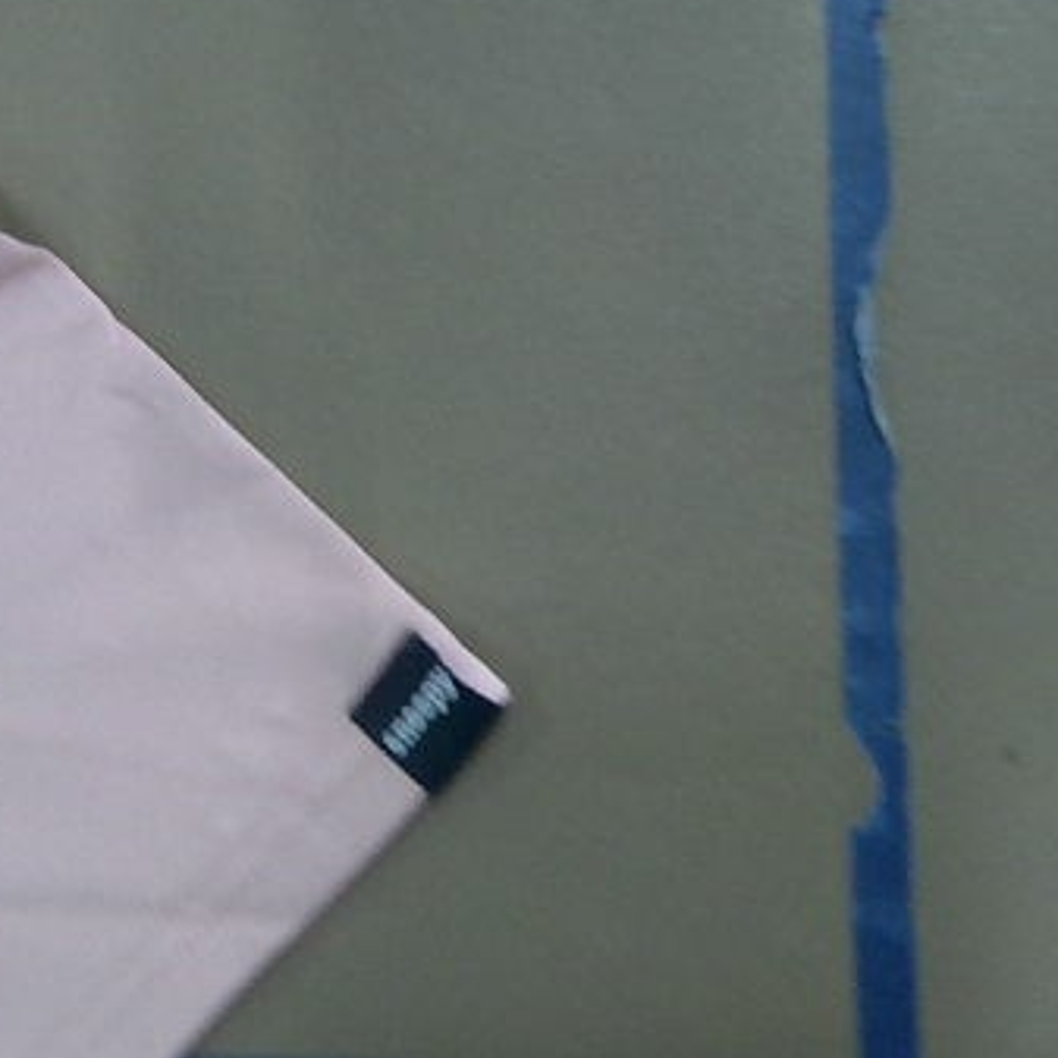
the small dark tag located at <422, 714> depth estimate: 24.7 centimetres
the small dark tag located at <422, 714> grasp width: 2.0 centimetres
